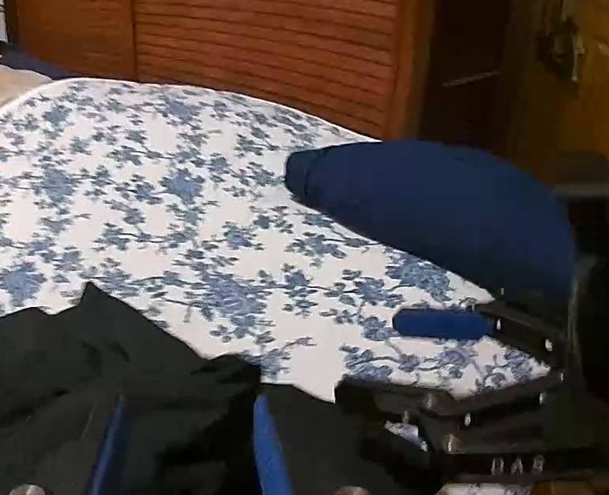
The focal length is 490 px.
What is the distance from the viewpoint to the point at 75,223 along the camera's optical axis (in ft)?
1.65

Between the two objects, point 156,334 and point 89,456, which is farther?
point 156,334

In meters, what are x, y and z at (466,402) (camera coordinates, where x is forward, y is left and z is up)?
(0.180, -0.067, -0.059)

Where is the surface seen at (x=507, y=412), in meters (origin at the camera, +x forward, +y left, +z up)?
(0.168, -0.081, -0.060)

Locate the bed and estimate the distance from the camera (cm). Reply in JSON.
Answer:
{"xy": [123, 199], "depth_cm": 54.4}

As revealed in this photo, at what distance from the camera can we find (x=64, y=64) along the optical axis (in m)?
1.27

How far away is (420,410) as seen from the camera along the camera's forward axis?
19.1cm

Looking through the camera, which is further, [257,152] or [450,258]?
[257,152]

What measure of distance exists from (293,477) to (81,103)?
2.577 feet

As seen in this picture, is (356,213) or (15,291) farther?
(356,213)

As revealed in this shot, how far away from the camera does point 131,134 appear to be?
0.65 metres

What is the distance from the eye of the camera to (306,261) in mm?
471

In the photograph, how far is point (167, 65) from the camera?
101.7 centimetres

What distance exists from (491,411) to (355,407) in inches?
2.61

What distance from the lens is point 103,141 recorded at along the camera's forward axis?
637 mm

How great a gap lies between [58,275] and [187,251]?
13.3cm

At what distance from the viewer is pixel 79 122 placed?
0.68m

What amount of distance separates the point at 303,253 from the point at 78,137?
401mm
